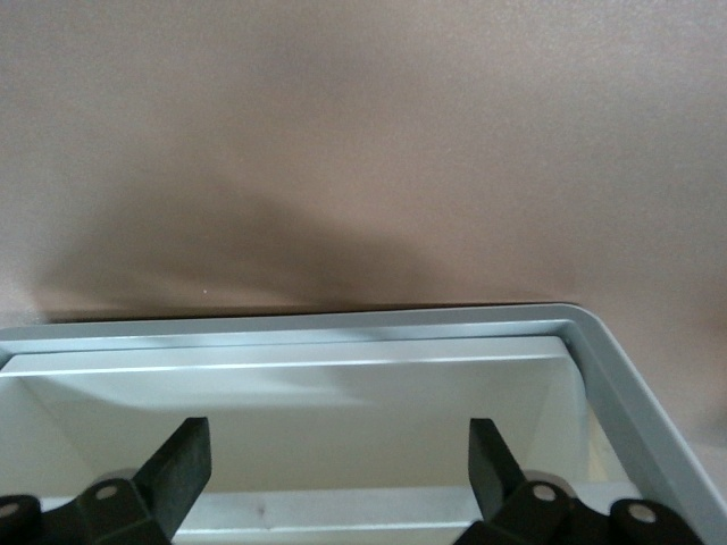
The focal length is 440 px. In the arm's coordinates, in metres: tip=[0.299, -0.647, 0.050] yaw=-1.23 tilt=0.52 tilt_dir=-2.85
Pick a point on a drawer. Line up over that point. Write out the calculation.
Drawer: pixel (590, 352)
Going straight down, the gripper lands at: (345, 374)
Gap right in the image ≈ 0.100 m
Gap up in the image ≈ 0.018 m
Image right, in the arm's axes = (cos(yaw), sin(yaw)) = (cos(-1.23), sin(-1.23)) = (0.334, -0.942)
Image up, in the arm's axes = (-sin(yaw), cos(yaw)) = (0.942, 0.334)
Move = gap right × image right + gap up × image up = 0.100 × (0.334, -0.942) + 0.018 × (0.942, 0.334) = (0.050, -0.088) m
Target = tip + move = (0.299, -0.647) + (0.050, -0.088) = (0.349, -0.735) m
Distance to move = √(0.050² + (-0.088)²) = 0.101 m
Lined up already (within 0.02 m)? 0.101 ≥ 0.02, so no
